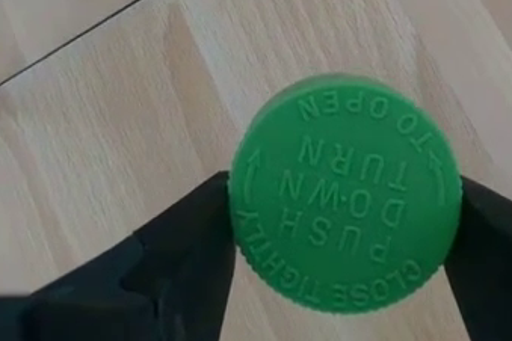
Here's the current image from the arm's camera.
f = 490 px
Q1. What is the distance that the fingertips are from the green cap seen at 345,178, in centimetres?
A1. roughly 2.1 centimetres

